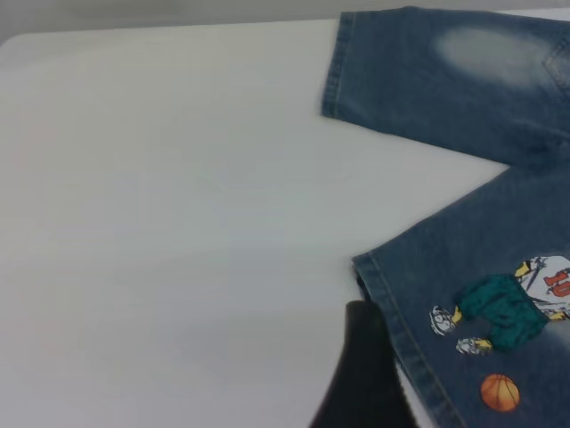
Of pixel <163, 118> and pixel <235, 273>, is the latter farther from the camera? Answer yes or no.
no

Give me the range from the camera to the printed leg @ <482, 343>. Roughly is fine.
The printed leg @ <482, 343> sits about 45 centimetres away.

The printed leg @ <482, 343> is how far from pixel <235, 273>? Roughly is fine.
About 22 centimetres.

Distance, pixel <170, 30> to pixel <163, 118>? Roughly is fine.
Close to 16 centimetres.

